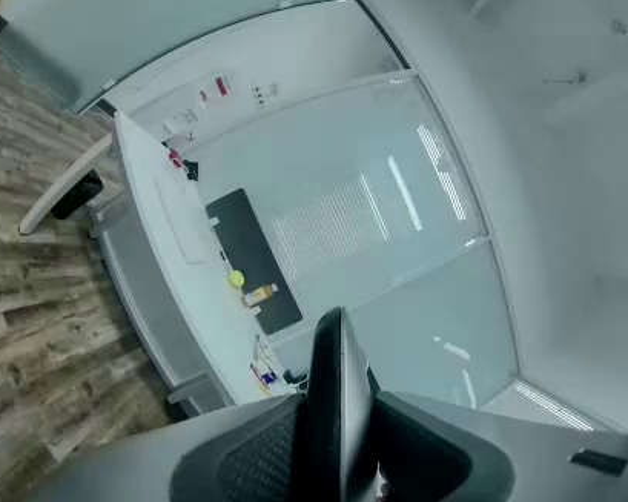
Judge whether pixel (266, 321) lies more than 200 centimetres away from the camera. No
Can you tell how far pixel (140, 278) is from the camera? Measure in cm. It's about 122 centimetres away.
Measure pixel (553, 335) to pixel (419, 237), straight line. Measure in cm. I get 141 centimetres.
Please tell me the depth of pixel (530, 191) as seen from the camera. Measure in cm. 125 centimetres or so.
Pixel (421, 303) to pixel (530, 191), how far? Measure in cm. 119 centimetres or so.
